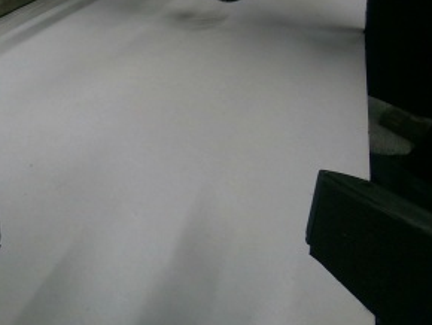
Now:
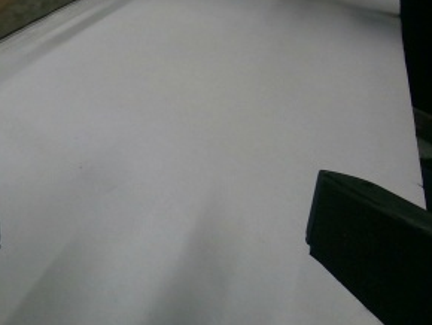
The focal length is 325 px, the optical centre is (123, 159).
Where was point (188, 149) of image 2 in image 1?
[142, 147]
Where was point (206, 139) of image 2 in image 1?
[161, 137]
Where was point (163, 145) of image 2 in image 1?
[117, 143]
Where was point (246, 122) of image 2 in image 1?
[203, 121]
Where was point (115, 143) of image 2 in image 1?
[69, 142]
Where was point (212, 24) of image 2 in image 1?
[178, 23]
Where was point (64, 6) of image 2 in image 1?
[29, 4]
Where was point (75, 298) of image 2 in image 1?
[14, 295]
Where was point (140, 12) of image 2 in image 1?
[107, 11]
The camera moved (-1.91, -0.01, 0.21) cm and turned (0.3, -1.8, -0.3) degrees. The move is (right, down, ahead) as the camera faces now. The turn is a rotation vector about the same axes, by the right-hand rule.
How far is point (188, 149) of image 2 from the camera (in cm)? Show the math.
Match in image 1: (142, 147)
Lens distortion: small
Corrected for the turn = (142, 147) rotated by (-0.3, 1.8, 0.3) degrees = (152, 149)
Disparity in x = 152 - 188 = -36 px
Pixels from centre = 152 - 123 = 29 px
Depth = (focal length · move right - pixels from centre · move ahead) / disparity = (325 · (-1.91) - 29 · 0.21) / (-36) = (-620.75 - 6.09) / (-36) = -626.84 / (-36) = 17.4 cm
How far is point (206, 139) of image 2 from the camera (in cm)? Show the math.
Match in image 1: (161, 137)
Lens distortion: small
Corrected for the turn = (161, 137) rotated by (-0.3, 1.8, 0.3) degrees = (171, 139)
Disparity in x = 171 - 206 = -35 px
Pixels from centre = 171 - 123 = 48 px
Depth = (focal length · move right - pixels from centre · move ahead) / disparity = (325 · (-1.91) - 48 · 0.21) / (-35) = (-620.75 - 10.08) / (-35) = -630.83 / (-35) = 18.0 cm
